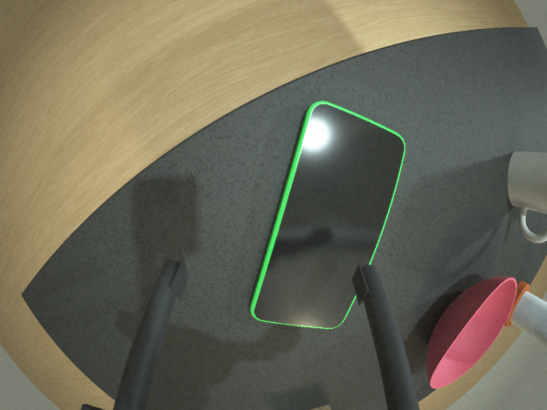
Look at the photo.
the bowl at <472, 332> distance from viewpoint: 16.7 cm
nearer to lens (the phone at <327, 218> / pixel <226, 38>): The phone at <327, 218>
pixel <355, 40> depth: 73.2 cm
